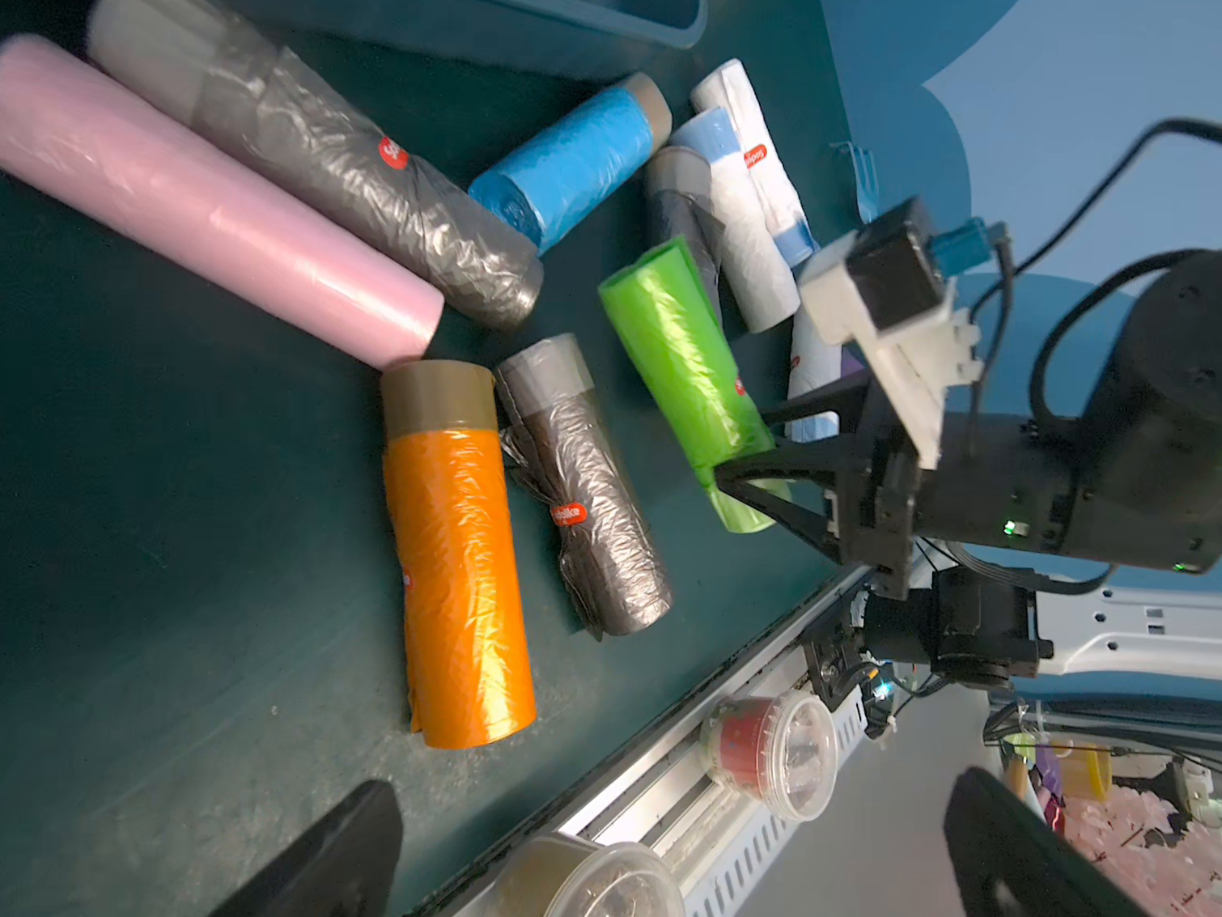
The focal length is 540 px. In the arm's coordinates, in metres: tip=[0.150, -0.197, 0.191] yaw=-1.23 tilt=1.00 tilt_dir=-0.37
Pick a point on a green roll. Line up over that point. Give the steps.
Green roll: at (660, 314)
Spot straight below the gripper: (352, 681)
Offset right in the image ~ 0.099 m
Offset up in the image ~ 0.158 m
Image right, in the arm's axes = (cos(yaw), sin(yaw)) = (cos(-1.23), sin(-1.23)) = (0.334, -0.942)
Image up, in the arm's axes = (-sin(yaw), cos(yaw)) = (0.942, 0.334)
Move = offset right * image right + offset up * image up = 0.099 * (0.334, -0.942) + 0.158 * (0.942, 0.334) = (0.182, -0.040) m
Target = tip + move = (0.150, -0.197) + (0.182, -0.040) = (0.332, -0.237) m
Distance to move = sqrt(0.182**2 + (-0.040)**2) = 0.186 m
Lined up to begin with (within 0.02 m)? 0.186 >= 0.02, so no
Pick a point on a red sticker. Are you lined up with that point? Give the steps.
Red sticker: at (391, 152)
Spot straight below the gripper: (352, 681)
Offset right in the image ~ -0.020 m (measured parallel to the ground, though from here the point appears right of the landing spot)
Offset up in the image ~ 0.192 m
Image right, in the arm's axes = (cos(yaw), sin(yaw)) = (cos(-1.23), sin(-1.23)) = (0.334, -0.942)
Image up, in the arm's axes = (-sin(yaw), cos(yaw)) = (0.942, 0.334)
Move = offset right * image right + offset up * image up = -0.020 * (0.334, -0.942) + 0.192 * (0.942, 0.334) = (0.174, 0.083) m
Target = tip + move = (0.150, -0.197) + (0.174, 0.083) = (0.324, -0.114) m
Distance to move = sqrt(0.174**2 + 0.083**2) = 0.193 m
Lined up (within 0.02 m)? 0.193 >= 0.02, so no
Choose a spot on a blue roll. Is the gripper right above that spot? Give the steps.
Blue roll: at (542, 189)
Spot straight below the gripper: (352, 681)
Offset right in the image ~ 0.046 m
Offset up in the image ~ 0.212 m
Image right, in the arm's axes = (cos(yaw), sin(yaw)) = (cos(-1.23), sin(-1.23)) = (0.334, -0.942)
Image up, in the arm's axes = (-sin(yaw), cos(yaw)) = (0.942, 0.334)
Move = offset right * image right + offset up * image up = 0.046 * (0.334, -0.942) + 0.212 * (0.942, 0.334) = (0.215, 0.027) m
Target = tip + move = (0.150, -0.197) + (0.215, 0.027) = (0.365, -0.170) m
Distance to move = sqrt(0.215**2 + 0.027**2) = 0.217 m
Lined up (within 0.02 m)? 0.217 >= 0.02, so no
